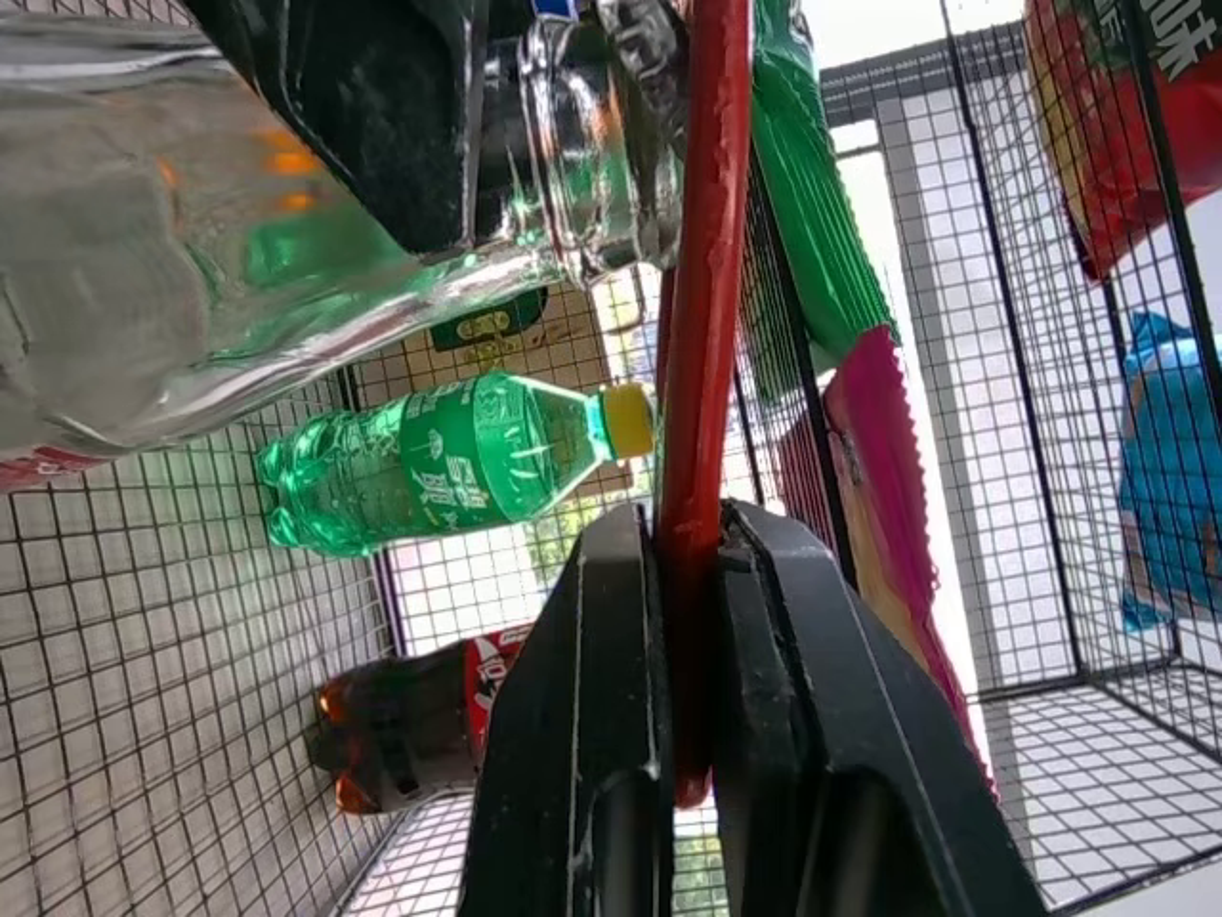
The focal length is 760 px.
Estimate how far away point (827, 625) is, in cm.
6.8
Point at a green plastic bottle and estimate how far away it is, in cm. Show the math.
Position in the image: (449, 461)
Endpoints: (443, 387), (471, 531)
Span in pixels = sqrt((471 - 443)**2 + (531 - 387)**2) = 147 px
Actual span ~ 5.7 cm
Distance from the camera = focal length * actual span / span in pixels = 760 * 5.7 / 147 = 29.5 cm
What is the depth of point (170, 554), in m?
0.25
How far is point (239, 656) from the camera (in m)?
0.27
